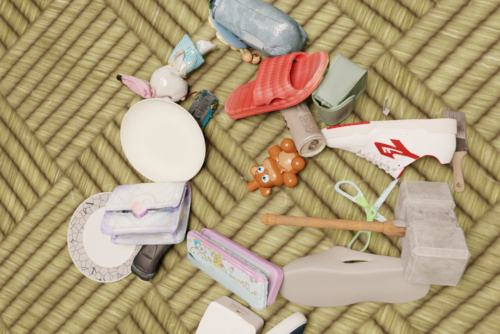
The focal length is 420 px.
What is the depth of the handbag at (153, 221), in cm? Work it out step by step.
Endpoints: (103, 213), (189, 213)
Real size ≈ 17.0 cm
Size in the image = 189 − 103 = 86 px
Depth = focal length × real size / size in the image = 420 × 17.0 / 86 = 83.0 cm
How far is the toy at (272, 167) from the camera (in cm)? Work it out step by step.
Endpoints: (248, 190), (300, 154)
Real size ≈ 12.0 cm
Size in the image = √((300 − 248)² + (190 − 154)²) = 63 px
Depth = focal length × real size / size in the image = 420 × 12.0 / 63 = 80.0 cm
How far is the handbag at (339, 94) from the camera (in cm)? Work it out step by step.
Endpoints: (356, 64), (323, 122)
Real size ≈ 12.1 cm
Size in the image = √((356 − 323)² + (122 − 64)²) = 67 px
Depth = focal length × real size / size in the image = 420 × 12.1 / 67 = 75.9 cm
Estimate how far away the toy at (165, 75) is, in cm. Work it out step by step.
Endpoints: (135, 93), (217, 45)
Real size ≈ 19.6 cm
Size in the image = √((217 − 135)² + (93 − 45)²) = 95 px
Depth = focal length × real size / size in the image = 420 × 19.6 / 95 = 86.7 cm
